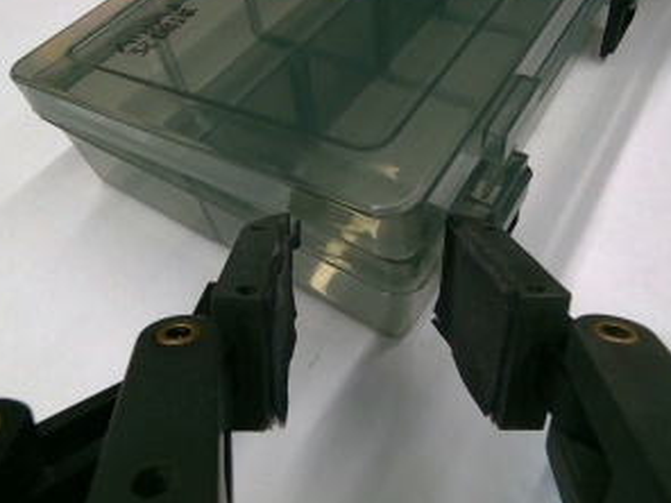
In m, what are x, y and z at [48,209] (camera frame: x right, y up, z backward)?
(-0.103, 0.015, -0.175)

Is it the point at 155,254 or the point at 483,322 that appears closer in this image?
the point at 483,322

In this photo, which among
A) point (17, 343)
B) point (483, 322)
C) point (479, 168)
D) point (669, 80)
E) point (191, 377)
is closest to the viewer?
point (191, 377)

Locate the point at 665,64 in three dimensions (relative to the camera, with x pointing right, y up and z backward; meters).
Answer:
(0.126, 0.072, -0.187)

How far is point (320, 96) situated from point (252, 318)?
0.448ft

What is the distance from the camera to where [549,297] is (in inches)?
2.84

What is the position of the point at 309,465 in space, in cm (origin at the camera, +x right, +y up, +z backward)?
(-0.6, -5.1, -11.7)

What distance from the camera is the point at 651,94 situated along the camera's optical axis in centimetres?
17.9

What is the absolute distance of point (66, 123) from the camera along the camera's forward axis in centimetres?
14.4

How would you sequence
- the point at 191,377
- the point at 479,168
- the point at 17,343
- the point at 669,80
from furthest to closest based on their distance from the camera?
the point at 669,80, the point at 17,343, the point at 479,168, the point at 191,377

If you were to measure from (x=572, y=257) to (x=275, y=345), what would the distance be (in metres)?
0.102

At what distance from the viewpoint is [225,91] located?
198mm

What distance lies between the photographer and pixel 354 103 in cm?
18.7

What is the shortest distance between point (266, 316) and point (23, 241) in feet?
0.440

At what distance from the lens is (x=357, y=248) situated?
9.7cm

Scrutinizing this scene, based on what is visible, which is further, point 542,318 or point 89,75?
point 89,75

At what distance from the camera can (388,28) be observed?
0.213 meters

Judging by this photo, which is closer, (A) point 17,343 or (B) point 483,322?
(B) point 483,322

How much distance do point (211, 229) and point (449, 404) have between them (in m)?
0.085

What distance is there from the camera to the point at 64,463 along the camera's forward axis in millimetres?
63

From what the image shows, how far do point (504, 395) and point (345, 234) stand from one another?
41 mm

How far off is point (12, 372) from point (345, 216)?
112 millimetres

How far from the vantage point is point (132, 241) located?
6.40 inches
